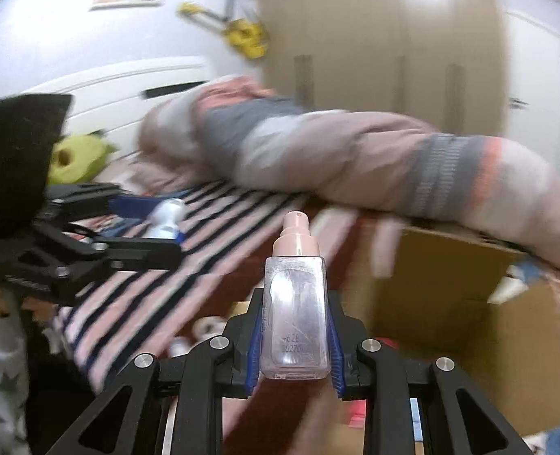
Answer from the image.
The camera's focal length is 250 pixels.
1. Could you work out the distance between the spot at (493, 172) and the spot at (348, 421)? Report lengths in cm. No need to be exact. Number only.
50
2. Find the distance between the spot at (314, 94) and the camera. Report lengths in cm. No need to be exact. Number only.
196
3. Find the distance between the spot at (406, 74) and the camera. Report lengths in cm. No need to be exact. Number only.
149
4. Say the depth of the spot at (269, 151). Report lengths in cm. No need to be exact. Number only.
62
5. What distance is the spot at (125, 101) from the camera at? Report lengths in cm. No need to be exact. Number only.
98
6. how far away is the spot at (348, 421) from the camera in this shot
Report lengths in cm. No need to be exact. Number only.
21
